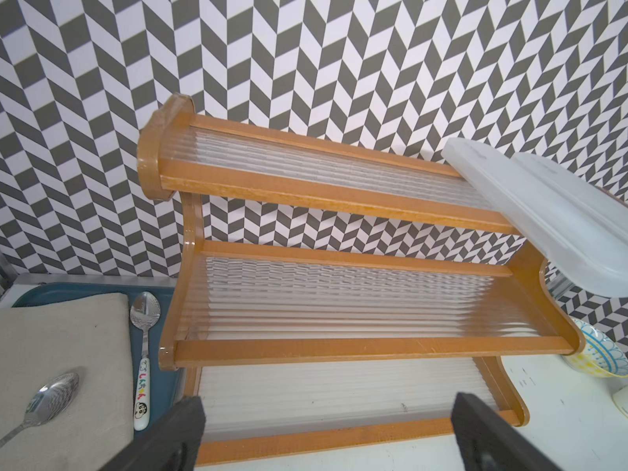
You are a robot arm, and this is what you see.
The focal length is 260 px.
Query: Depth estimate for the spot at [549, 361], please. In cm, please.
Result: 51.7 cm
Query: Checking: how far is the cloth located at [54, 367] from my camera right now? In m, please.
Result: 0.313 m
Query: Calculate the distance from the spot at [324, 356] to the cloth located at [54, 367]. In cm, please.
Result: 33.6 cm
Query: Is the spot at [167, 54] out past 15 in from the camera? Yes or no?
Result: No
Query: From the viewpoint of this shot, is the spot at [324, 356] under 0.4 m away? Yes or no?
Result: Yes
